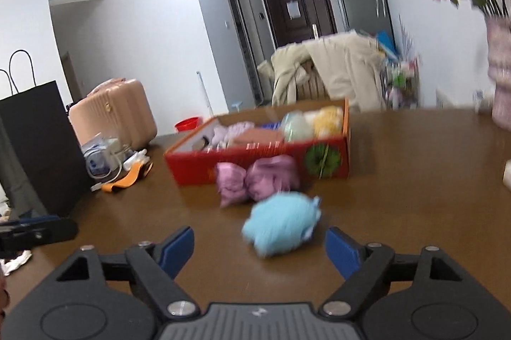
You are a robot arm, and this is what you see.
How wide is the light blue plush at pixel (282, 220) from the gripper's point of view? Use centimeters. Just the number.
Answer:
9.6
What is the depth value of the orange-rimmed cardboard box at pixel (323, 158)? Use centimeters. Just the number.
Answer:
37.8
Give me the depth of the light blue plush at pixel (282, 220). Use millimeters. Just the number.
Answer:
283
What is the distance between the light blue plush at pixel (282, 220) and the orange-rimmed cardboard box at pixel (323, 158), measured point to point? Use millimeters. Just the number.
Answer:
137
